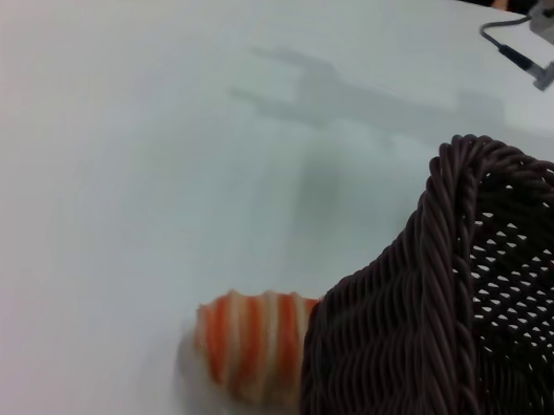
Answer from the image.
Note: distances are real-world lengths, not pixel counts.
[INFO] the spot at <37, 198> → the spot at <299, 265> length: 8.1 inches
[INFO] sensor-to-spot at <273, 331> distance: 15.5 inches
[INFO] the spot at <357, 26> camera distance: 28.1 inches
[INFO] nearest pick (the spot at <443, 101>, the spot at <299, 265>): The spot at <299, 265>
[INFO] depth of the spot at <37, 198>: 19.1 inches
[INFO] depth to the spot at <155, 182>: 20.2 inches
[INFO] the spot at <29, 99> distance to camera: 21.8 inches
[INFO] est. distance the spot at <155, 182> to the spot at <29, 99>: 5.7 inches
